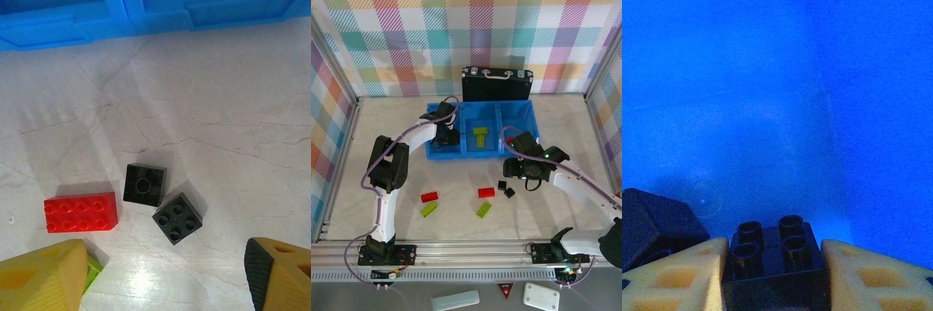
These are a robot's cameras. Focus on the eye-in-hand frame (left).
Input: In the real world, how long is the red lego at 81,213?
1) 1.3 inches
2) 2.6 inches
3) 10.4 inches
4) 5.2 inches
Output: 2
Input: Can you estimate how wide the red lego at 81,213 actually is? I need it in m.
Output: 0.032 meters
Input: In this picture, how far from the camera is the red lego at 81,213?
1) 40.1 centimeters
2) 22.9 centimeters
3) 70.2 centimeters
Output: 2
